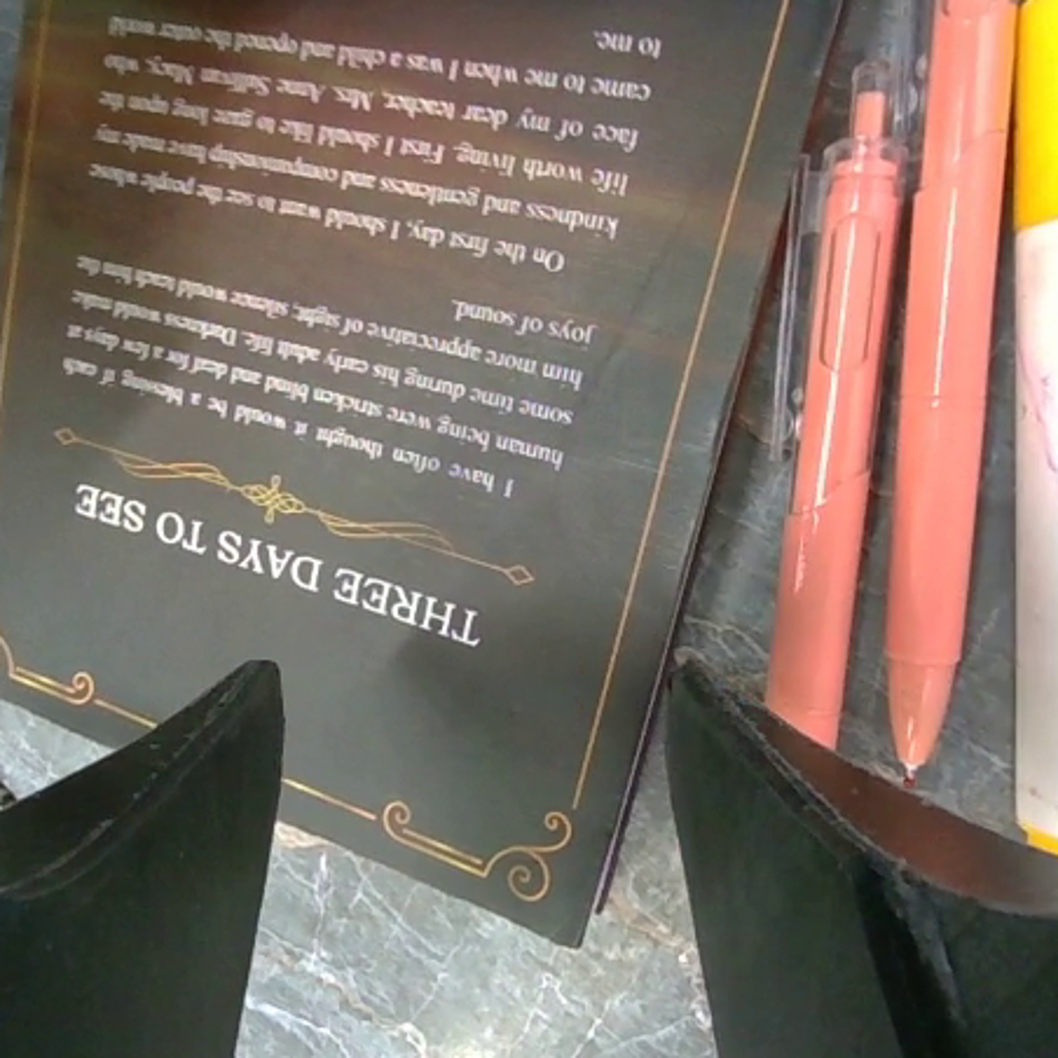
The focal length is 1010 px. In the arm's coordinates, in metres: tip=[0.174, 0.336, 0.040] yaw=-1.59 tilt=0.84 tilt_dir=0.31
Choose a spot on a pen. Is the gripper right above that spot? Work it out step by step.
Pen: at (967, 94)
Going straight down, the gripper lands at: (511, 656)
Error right in the picture ≈ 0.065 m
Error up in the picture ≈ 0.082 m
Picture right, in the arm's axes = (cos(yaw), sin(yaw)) = (cos(-1.59), sin(-1.59)) = (-0.019, -1.000)
Picture up, in the arm's axes = (-sin(yaw), cos(yaw)) = (1.000, -0.019)
Move = error right * picture right + error up * picture up = 0.065 * (-0.019, -1.000) + 0.082 * (1.000, -0.019) = (0.081, -0.067) m
Goal = tip + move = (0.174, 0.336) + (0.081, -0.067) = (0.255, 0.269) m
Distance to move = sqrt(0.081^2 + (-0.067)^2) = 0.105 m
Lined up (within 0.02 m)? 0.105 >= 0.02, so no
